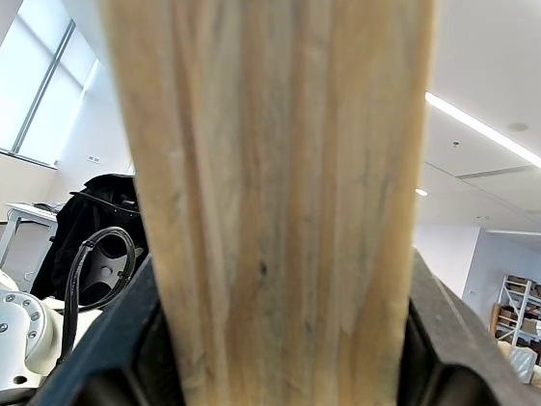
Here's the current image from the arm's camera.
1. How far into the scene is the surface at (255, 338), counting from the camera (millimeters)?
Approximately 61 mm.
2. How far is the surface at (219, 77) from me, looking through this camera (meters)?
Approximately 0.051 m.
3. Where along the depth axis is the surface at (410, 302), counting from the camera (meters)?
Approximately 0.059 m.
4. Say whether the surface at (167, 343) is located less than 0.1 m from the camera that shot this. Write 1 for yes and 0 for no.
1
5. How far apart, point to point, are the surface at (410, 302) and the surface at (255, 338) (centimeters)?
Approximately 3.3 cm.
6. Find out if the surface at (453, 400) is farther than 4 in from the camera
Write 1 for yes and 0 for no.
0
